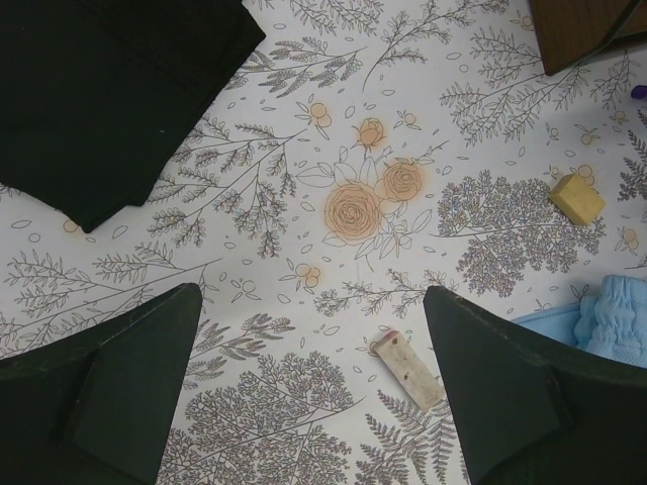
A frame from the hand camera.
<question>How far is the pale block at <576, 199> beyond where the jaws currently end, along the gripper axis?</question>
<answer>121 millimetres.</answer>
<question>Relative to the hand, does the black cloth at <108, 81> fall on the left or right?</question>
<answer>Left.</answer>
<question>Estimate how far the tan eraser at <394, 349> sits to the left or right of the gripper tips.</question>
<answer>53 millimetres to the right.</answer>
